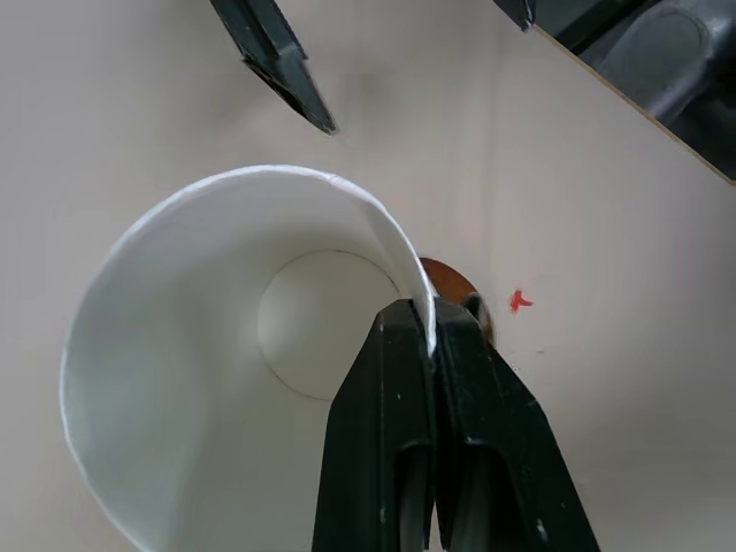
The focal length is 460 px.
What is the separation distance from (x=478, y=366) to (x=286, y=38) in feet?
0.371

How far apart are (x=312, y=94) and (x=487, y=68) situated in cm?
19.5

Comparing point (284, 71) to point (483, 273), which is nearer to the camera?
point (284, 71)

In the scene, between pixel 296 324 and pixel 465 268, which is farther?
pixel 465 268

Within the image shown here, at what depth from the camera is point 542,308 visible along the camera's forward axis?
0.839 ft

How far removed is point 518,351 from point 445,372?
20.2 centimetres

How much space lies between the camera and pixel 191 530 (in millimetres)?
87

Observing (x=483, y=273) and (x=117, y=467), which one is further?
(x=483, y=273)

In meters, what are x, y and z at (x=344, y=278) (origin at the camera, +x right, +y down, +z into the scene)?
(-0.008, 0.000, 0.148)

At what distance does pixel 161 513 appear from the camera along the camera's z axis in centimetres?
8.6

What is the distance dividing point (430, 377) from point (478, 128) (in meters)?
0.248

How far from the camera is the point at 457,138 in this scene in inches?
11.20

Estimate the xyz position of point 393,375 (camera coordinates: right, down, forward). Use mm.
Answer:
(4, 14, 66)

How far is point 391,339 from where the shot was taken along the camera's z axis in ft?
0.237

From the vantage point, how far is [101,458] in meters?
0.083

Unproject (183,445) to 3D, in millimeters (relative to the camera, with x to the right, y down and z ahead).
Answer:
(-42, 39, 103)

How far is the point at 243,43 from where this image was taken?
137 mm

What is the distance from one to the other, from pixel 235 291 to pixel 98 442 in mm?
62

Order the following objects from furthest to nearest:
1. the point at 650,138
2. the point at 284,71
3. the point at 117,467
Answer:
the point at 650,138
the point at 284,71
the point at 117,467

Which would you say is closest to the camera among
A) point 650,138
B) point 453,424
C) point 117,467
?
point 453,424

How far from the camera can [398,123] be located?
11.58 inches

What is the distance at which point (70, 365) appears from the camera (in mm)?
80

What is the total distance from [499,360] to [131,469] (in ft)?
0.239
